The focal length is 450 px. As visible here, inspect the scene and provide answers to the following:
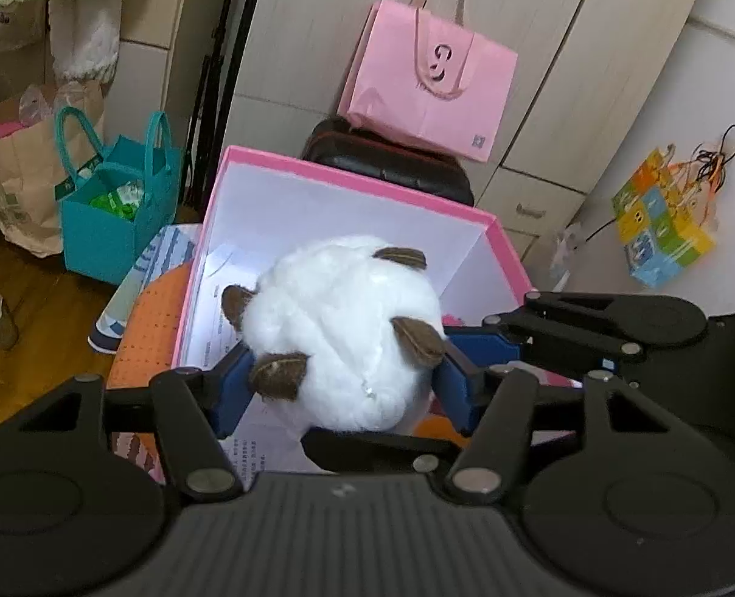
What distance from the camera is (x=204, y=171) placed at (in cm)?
104.6

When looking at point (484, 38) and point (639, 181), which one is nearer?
point (484, 38)

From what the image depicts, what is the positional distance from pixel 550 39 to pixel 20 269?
1427mm

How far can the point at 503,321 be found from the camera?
0.181 metres

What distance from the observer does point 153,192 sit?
0.825 m

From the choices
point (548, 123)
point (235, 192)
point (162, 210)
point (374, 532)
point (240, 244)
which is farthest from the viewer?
point (548, 123)

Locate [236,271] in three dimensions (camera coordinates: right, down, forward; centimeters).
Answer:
(-10.0, -2.0, 33.7)

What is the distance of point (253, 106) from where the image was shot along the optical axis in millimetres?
915

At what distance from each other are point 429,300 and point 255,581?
0.374ft

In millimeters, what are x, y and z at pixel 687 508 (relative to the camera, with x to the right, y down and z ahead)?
(46, 32, 49)

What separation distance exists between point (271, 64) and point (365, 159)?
11.71 inches

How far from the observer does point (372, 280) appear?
0.141 m

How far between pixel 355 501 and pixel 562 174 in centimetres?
128.3

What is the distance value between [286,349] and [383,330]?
0.029 meters

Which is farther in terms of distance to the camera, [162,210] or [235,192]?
[162,210]

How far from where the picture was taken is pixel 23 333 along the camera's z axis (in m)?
0.843

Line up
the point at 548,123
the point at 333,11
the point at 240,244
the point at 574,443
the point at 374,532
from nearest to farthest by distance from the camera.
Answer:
the point at 374,532 → the point at 574,443 → the point at 240,244 → the point at 333,11 → the point at 548,123

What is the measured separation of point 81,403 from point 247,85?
0.952 meters

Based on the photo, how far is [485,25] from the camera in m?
0.830

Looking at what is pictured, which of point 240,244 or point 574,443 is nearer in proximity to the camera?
point 574,443

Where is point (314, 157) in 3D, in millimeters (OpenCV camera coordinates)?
(-101, -268, 833)

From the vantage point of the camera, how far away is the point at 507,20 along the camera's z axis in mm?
824

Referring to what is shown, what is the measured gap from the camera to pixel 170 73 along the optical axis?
921 millimetres
